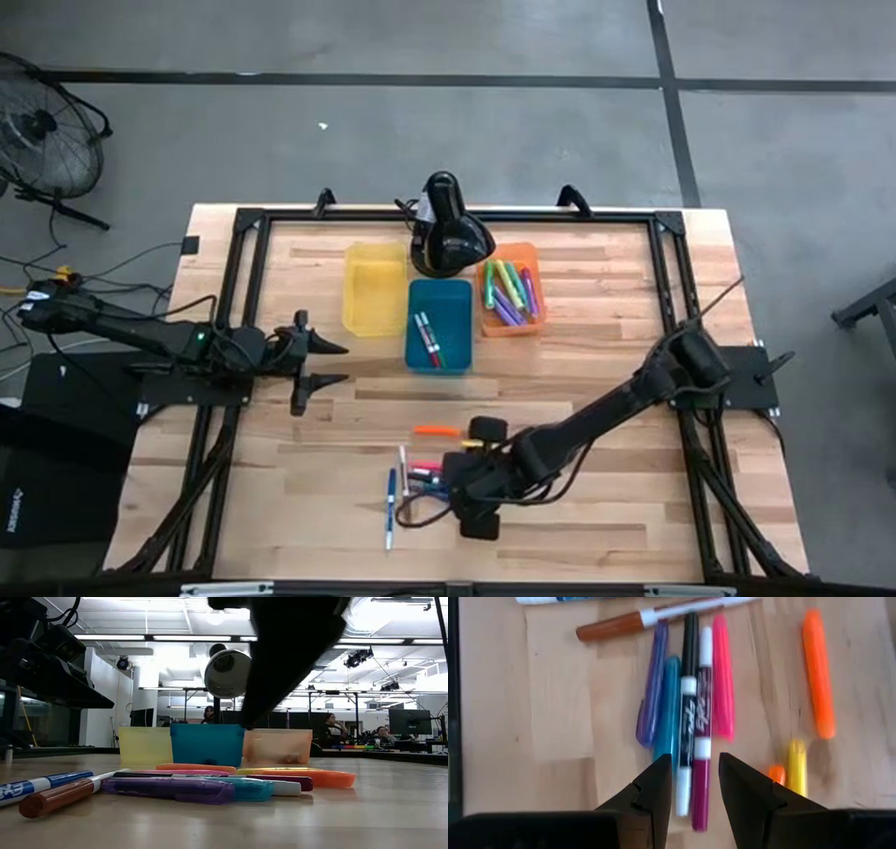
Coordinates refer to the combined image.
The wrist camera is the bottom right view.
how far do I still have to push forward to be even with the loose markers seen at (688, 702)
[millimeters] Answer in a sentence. Measured along the approach axis, the fingertips are short of the loose markers seen at (688, 702) by 51 millimeters.
